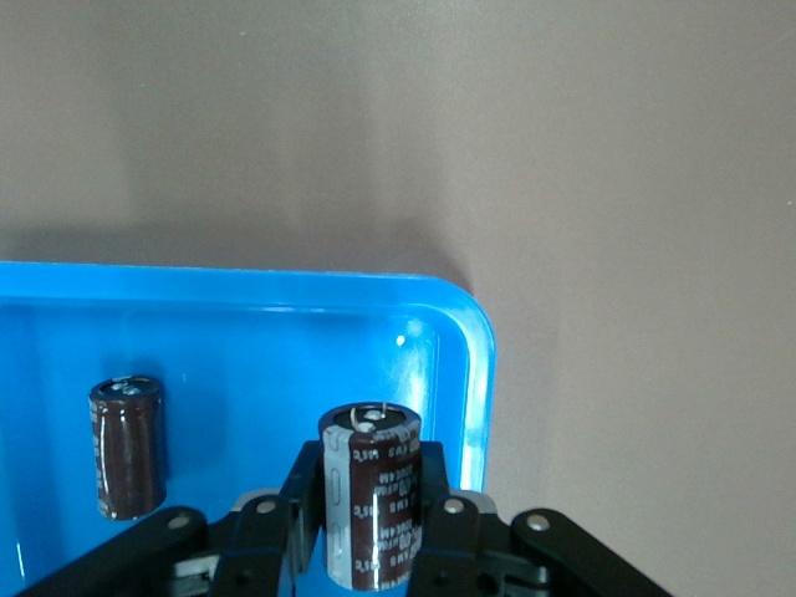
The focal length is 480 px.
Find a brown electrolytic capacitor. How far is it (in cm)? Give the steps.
Position in the image: (126, 403)
Edges: (124, 377), (130, 519)
Span in pixels = sqrt((130 - 124)^2 + (519 - 377)^2) = 142 px
Actual span: about 6.6 cm
Depth = focal length * actual span / span in pixels = 480 * 6.6 / 142 = 22.3 cm
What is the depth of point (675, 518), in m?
0.278
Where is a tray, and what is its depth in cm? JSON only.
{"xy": [253, 353], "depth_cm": 23.7}
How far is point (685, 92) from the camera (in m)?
0.224
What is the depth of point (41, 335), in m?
0.228
